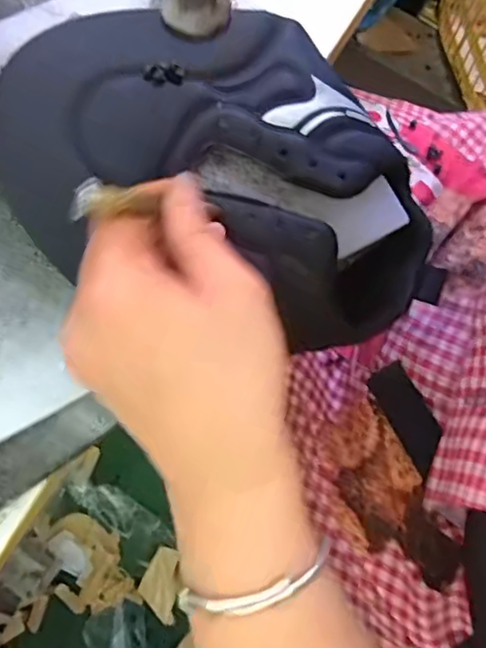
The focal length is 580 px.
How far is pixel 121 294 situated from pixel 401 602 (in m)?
0.253

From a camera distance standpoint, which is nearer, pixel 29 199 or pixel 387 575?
pixel 29 199

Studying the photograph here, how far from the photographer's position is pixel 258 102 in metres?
0.280

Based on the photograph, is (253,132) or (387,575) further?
(387,575)

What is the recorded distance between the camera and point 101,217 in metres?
0.224

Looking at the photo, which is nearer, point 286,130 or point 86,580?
point 286,130

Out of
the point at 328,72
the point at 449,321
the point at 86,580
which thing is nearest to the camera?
the point at 328,72

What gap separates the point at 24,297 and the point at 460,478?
20.8 cm

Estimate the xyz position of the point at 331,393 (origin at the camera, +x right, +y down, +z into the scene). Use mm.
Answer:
(58, 41, 398)

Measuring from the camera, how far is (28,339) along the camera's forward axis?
276mm

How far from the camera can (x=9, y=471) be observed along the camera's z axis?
29.8cm

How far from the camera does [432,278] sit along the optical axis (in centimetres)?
32.6

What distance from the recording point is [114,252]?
0.212 meters

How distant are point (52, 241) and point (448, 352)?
0.219 meters

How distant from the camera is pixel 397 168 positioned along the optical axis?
0.976 ft

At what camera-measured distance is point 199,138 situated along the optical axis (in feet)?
0.933

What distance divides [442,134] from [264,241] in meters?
0.226

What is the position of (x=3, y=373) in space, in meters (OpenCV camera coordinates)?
(-0.112, 0.020, 0.276)

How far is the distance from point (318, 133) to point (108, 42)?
117 mm

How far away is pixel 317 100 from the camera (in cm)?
28.1

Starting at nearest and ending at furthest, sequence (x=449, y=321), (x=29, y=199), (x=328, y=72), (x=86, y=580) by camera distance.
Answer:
(x=29, y=199) < (x=328, y=72) < (x=449, y=321) < (x=86, y=580)

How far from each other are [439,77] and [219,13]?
0.735 meters

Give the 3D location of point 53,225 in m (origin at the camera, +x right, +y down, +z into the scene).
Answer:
(-0.089, -0.048, 0.266)
